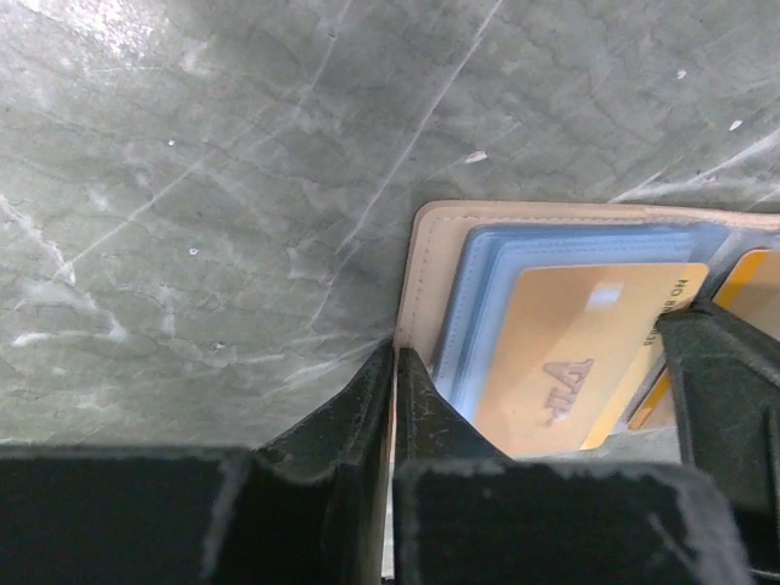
The lateral shift required before the jaws line up with the orange-yellow credit card near [579, 338] is 5.2 centimeters right.
